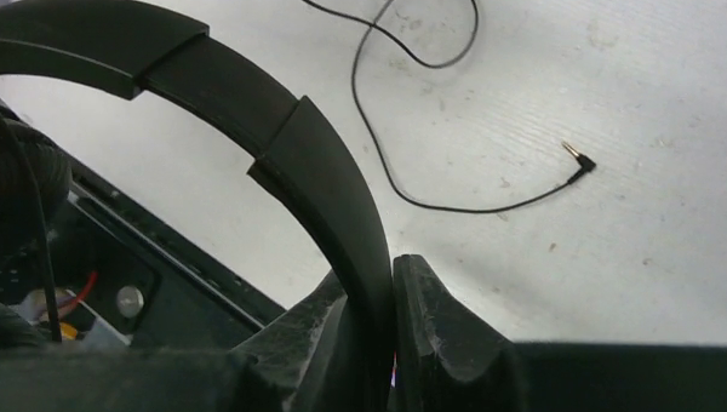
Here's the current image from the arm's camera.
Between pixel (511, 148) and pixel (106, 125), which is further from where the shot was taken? pixel (106, 125)
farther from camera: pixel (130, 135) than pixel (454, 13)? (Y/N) Y
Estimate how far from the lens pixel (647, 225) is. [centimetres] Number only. 34.6
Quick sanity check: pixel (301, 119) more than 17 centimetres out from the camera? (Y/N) N
